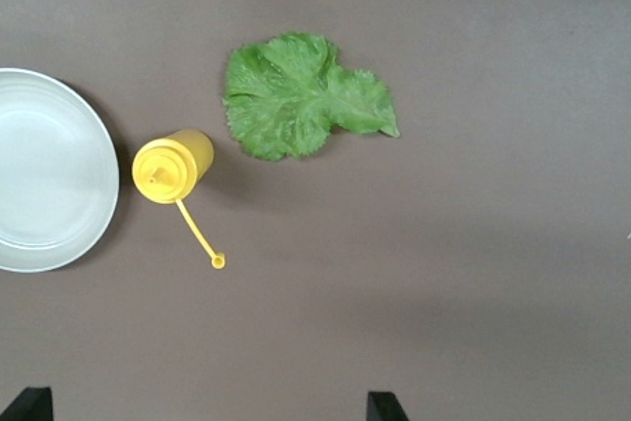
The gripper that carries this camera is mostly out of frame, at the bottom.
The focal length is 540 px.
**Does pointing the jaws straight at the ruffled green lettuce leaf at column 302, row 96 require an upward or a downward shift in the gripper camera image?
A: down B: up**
B

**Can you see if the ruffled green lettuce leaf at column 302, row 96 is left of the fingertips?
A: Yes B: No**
B

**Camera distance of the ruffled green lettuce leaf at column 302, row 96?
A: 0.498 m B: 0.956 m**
A

